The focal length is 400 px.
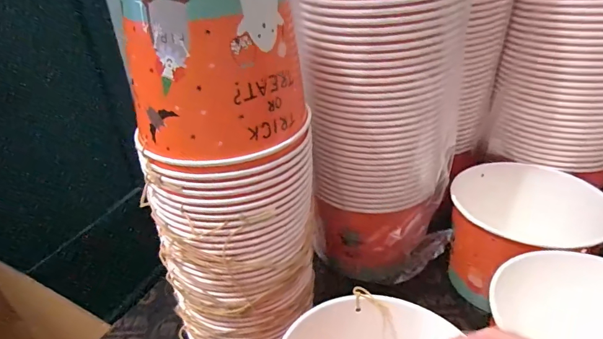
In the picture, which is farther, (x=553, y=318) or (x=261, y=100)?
(x=553, y=318)

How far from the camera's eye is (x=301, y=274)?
422mm

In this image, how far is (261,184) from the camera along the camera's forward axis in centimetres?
33.3

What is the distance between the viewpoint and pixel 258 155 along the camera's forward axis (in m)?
0.32

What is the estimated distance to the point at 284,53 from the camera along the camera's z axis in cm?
31.2

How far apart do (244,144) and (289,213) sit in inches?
3.63

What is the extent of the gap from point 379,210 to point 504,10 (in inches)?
11.11

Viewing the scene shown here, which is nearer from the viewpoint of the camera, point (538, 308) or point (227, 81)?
point (227, 81)

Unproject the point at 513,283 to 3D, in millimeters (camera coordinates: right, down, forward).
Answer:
(204, 112, 412)

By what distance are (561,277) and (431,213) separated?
14.4 cm

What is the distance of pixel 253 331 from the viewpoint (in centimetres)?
41.4

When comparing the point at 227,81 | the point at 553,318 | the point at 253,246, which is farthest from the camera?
the point at 553,318

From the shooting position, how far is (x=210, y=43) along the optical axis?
26.9cm

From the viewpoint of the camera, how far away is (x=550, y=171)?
548 millimetres

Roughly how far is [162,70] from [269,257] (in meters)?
0.20

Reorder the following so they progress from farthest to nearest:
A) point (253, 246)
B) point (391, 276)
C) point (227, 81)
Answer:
point (391, 276) → point (253, 246) → point (227, 81)

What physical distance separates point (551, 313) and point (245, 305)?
0.29 meters

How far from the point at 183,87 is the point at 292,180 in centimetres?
12.8

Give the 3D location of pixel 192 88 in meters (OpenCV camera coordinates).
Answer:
(-0.080, -0.058, 0.281)

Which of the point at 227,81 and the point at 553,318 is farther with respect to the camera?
the point at 553,318

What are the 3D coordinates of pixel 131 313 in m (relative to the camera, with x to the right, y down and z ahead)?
(-0.239, 0.202, 0.528)

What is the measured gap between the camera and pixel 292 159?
34.8 cm

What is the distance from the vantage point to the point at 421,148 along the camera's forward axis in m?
0.45
